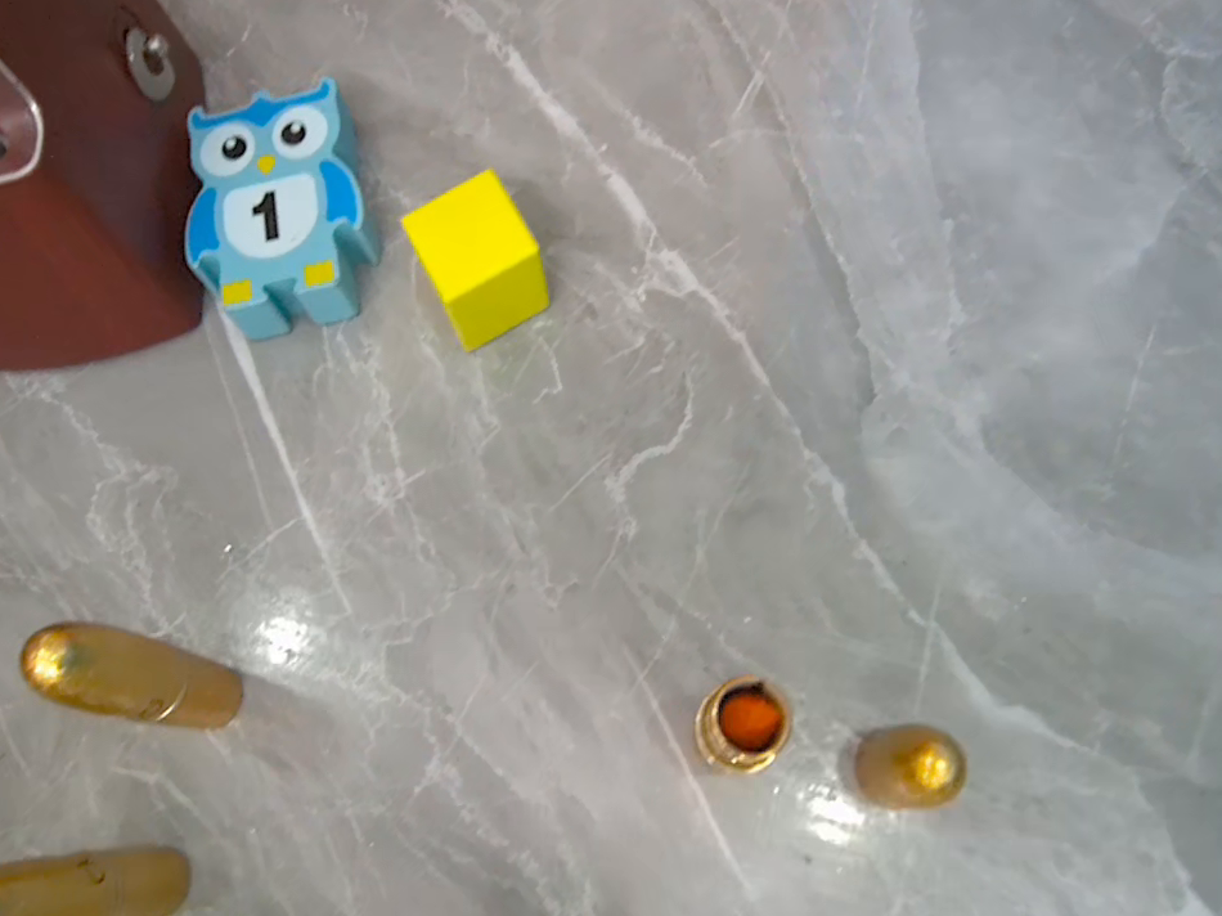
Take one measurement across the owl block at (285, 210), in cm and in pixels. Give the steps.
True size: about 5.4 cm
Endpoints: (186, 233), (359, 194)
Size in pixels = sqrt((359 - 186)^2 + (233 - 194)^2) = 177 px
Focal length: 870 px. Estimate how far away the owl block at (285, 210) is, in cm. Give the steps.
Depth = focal length * true size / size in pixels = 870 * 5.4 / 177 = 26.5 cm
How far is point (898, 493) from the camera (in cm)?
24.2
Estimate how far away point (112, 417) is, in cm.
27.1
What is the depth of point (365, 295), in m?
0.27
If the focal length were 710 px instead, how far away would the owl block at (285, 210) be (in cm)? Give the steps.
Depth = focal length * true size / size in pixels = 710 * 5.4 / 177 = 21.7 cm
